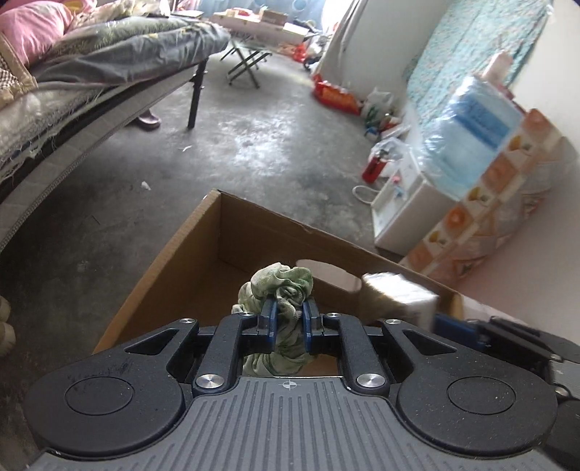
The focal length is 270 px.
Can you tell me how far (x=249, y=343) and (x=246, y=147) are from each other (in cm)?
119.0

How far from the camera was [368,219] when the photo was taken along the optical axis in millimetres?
1124

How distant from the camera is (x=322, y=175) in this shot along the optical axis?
4.007 feet

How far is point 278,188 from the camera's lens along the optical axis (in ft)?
3.486

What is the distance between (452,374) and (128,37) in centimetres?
77.0

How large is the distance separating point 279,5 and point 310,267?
3.504m

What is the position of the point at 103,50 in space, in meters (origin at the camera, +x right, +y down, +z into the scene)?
(-0.393, -0.393, 0.358)

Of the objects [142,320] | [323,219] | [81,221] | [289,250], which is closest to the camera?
[142,320]

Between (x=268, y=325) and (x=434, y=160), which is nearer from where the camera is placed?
(x=268, y=325)

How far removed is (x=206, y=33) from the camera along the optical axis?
699 mm

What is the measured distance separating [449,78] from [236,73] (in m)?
1.482

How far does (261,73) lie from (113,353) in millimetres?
2363

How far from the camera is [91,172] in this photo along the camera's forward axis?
0.799 meters

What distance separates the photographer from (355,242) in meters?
1.009

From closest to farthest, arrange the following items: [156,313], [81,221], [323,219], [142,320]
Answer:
[142,320]
[156,313]
[81,221]
[323,219]

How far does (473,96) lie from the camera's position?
59.6 centimetres

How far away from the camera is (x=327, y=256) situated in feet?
0.865

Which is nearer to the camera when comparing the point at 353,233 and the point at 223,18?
the point at 353,233

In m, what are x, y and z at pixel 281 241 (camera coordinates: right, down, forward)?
(-0.010, 0.003, 0.266)

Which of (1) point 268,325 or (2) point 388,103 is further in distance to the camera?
(2) point 388,103

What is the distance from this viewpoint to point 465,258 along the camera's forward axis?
65.1cm

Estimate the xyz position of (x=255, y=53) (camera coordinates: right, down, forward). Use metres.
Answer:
(-0.264, -1.338, 1.625)

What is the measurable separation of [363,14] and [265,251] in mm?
2177
